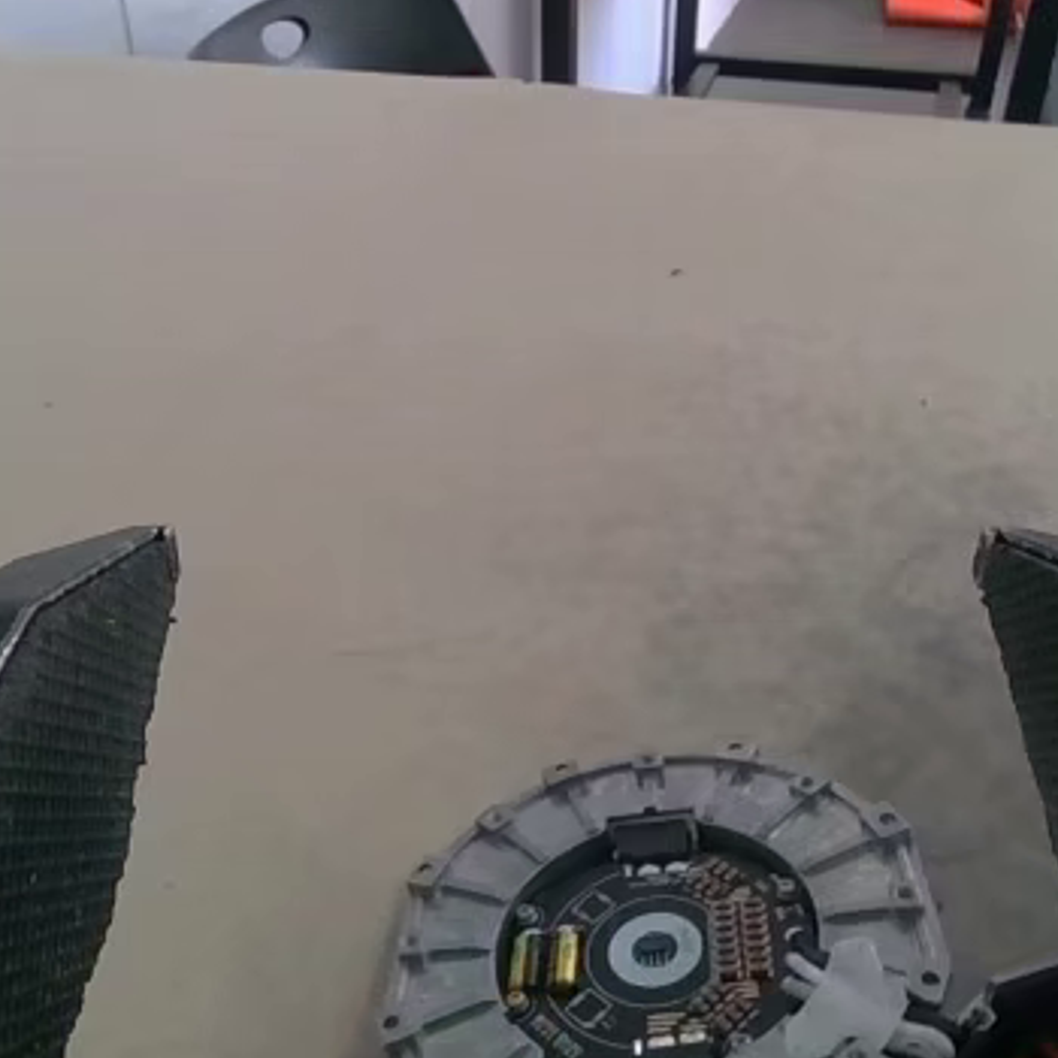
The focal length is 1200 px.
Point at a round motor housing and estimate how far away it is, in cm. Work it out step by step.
Pixel: (587, 993)
Edges: (391, 965), (947, 965)
Size in pixels = 947 - 391 = 556 px
True size ≈ 8.7 cm
Distance = focal length · true size / size in pixels = 1200 · 8.7 / 556 = 18.8 cm
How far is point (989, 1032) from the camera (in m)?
0.164
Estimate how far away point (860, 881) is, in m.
0.189
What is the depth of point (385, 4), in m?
1.014
